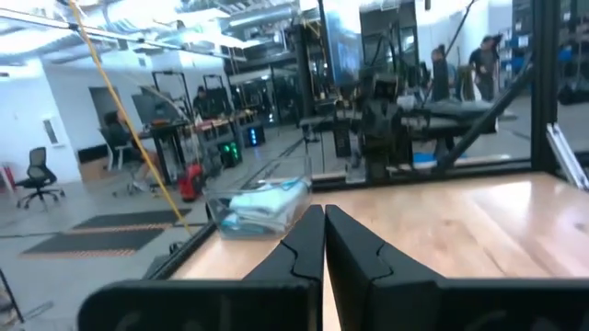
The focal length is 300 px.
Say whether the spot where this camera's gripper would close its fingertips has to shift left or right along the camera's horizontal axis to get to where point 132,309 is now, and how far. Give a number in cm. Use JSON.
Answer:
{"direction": "left", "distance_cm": 3.0}

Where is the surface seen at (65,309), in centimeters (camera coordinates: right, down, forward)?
(-157.5, 96.2, 201.0)

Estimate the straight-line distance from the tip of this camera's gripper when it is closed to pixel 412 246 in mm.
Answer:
412

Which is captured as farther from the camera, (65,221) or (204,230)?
(65,221)

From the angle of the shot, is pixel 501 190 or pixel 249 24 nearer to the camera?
pixel 501 190

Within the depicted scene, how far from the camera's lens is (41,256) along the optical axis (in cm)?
297.5

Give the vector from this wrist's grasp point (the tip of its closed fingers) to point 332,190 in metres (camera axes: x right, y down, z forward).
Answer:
(0.085, 0.040, 0.679)

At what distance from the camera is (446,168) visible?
0.73 meters

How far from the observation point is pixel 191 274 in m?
0.50

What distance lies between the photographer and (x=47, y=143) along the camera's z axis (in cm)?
529.0

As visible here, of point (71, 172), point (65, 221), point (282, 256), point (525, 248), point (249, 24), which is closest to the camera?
point (282, 256)

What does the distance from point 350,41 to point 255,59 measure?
13.536 feet

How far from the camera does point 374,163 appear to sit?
0.76 meters

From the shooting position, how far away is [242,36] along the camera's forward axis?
195.31 inches

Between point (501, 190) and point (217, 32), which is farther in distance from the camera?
point (217, 32)

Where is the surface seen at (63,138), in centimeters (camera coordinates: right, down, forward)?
(-424.2, -54.7, 534.9)

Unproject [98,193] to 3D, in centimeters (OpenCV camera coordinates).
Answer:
(-344.5, 43.5, 512.1)

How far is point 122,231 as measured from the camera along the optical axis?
3250mm

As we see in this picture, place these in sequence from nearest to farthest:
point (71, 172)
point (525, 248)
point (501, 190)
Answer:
1. point (525, 248)
2. point (501, 190)
3. point (71, 172)

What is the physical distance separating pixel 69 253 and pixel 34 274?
338 millimetres

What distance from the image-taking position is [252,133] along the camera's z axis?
16.054ft

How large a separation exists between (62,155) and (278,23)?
455.1 cm

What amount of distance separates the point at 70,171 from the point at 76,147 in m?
0.47

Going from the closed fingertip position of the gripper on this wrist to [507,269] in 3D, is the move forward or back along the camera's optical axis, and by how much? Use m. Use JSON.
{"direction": "forward", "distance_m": 0.269}

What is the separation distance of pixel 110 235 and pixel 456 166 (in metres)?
3.51

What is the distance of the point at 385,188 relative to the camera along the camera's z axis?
0.74 meters

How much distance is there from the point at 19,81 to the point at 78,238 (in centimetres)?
374.4
